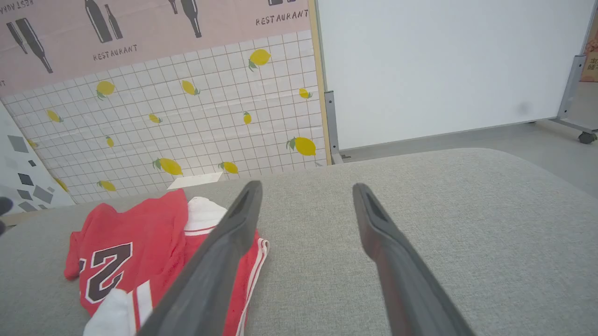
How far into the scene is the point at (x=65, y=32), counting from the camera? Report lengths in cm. 73 cm
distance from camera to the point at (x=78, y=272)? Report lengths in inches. 11 in
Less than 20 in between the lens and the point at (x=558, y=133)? no
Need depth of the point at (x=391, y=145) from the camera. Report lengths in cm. 116 cm
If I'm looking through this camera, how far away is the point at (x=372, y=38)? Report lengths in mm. 931 mm
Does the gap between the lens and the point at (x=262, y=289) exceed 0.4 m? no
